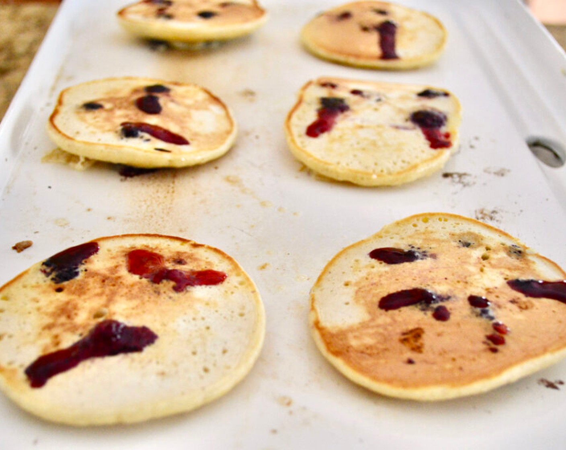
The range from the camera to the dark berry spot at column 90, row 348 is 35.9 cm.
The range from the camera to the round pancake at column 141, row 123 is 46.3 cm.
The range from the camera to point column 180, row 295 is 38.2 cm.
The range from the camera to point column 319, row 101 is 49.7 cm.
The range from the camera to point column 280, row 281 is 40.7 cm.
The range from the camera to point column 220, row 204 is 44.4 cm.
